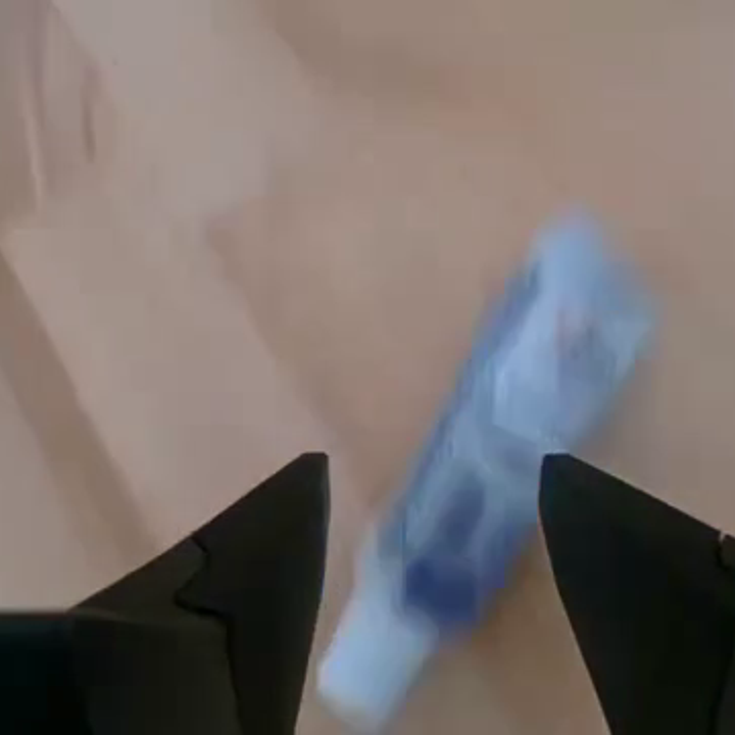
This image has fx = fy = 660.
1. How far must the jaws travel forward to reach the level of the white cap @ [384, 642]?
9 mm
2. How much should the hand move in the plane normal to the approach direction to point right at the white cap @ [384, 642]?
9 mm left; 40 mm down
